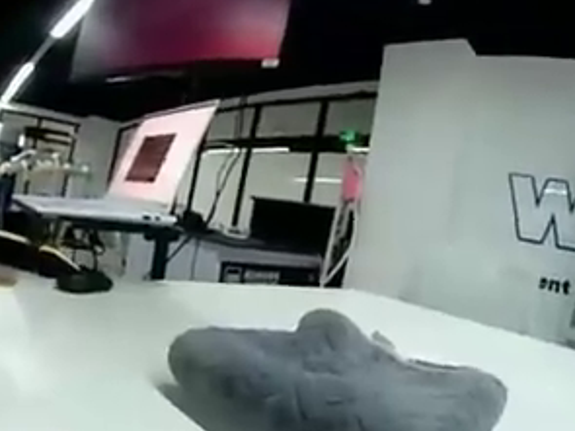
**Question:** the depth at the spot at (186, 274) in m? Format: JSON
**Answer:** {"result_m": 2.52}

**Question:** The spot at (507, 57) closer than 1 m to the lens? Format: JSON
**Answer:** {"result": false}

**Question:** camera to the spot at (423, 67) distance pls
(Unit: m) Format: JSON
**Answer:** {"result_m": 2.96}

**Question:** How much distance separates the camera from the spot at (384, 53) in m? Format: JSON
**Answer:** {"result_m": 3.18}

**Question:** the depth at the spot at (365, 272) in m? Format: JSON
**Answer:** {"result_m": 2.96}

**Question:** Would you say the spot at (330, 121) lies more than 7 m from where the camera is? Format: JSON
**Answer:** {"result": false}

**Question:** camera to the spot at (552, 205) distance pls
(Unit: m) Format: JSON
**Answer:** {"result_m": 2.42}

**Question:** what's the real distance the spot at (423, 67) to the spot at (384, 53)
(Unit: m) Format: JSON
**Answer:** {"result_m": 0.38}

